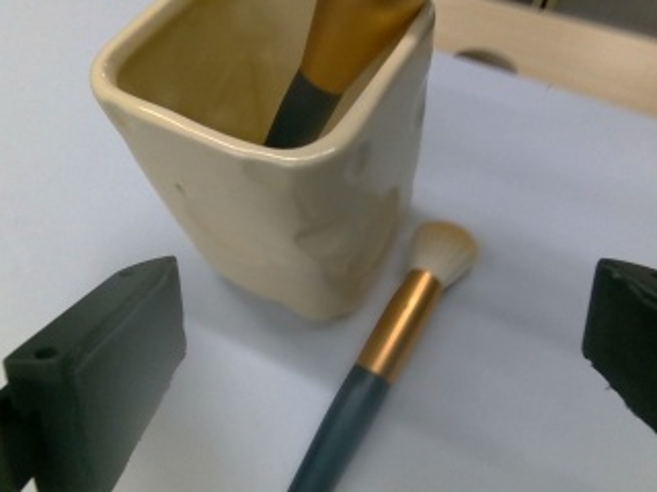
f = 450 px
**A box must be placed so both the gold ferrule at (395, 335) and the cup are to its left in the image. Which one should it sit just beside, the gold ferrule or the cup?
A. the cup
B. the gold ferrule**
B. the gold ferrule

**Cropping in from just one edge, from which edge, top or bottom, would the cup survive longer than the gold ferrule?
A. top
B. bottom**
B. bottom

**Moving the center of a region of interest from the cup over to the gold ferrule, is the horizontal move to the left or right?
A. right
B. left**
A. right

